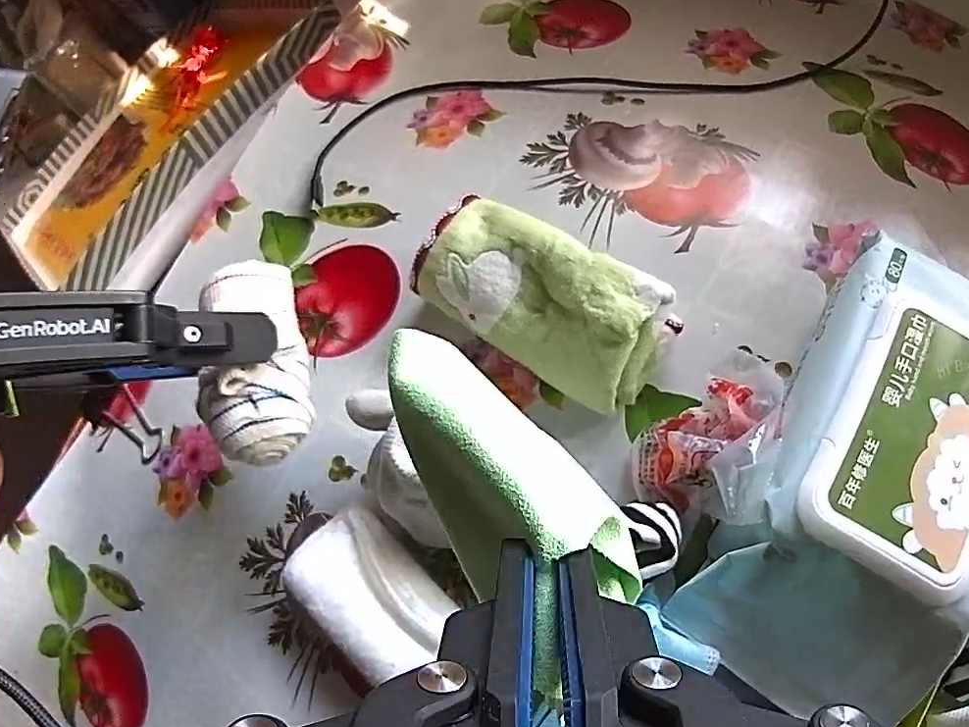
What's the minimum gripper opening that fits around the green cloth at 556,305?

5.5 cm.

